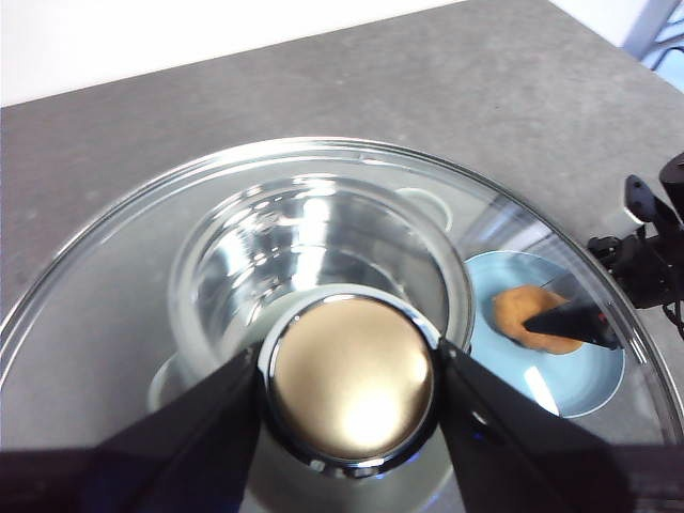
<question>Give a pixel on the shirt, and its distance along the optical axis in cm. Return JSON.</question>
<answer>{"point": null, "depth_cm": null}</answer>
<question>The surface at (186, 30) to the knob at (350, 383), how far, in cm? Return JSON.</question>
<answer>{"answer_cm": 75.1}</answer>
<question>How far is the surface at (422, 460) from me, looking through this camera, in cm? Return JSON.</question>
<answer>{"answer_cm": 12.6}</answer>
